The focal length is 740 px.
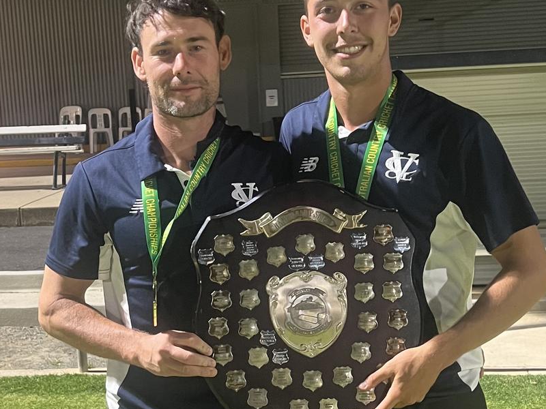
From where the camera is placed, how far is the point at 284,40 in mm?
16673

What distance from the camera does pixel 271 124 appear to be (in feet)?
54.2

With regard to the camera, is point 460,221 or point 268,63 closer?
point 460,221

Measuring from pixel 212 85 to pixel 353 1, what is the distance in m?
0.36

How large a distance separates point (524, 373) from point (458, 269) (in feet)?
9.52

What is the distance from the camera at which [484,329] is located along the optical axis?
154 centimetres

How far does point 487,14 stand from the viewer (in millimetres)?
16050

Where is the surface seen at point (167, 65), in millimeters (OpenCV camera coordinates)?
(-230, -303, 1624)

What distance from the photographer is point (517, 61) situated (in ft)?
16.6

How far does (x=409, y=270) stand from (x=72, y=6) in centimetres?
1638

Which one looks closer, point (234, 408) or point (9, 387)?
point (234, 408)

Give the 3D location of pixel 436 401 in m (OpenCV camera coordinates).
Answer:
(0.38, 0.46, 1.72)

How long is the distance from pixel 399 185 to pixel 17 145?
1049 centimetres

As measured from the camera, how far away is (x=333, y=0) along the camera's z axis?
163 cm

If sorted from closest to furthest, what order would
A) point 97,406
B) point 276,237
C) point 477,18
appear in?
1. point 276,237
2. point 97,406
3. point 477,18

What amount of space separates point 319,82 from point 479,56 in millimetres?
11499

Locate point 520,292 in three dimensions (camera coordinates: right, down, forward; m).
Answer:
(0.53, 0.19, 1.57)

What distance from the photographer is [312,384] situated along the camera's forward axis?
1.50 meters

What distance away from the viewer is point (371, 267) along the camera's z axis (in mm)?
1477

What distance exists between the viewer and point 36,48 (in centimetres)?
1677

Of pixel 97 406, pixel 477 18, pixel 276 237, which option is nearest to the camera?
pixel 276 237

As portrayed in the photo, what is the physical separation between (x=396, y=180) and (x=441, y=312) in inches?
13.0

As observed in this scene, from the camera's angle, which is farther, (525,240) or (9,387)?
(9,387)
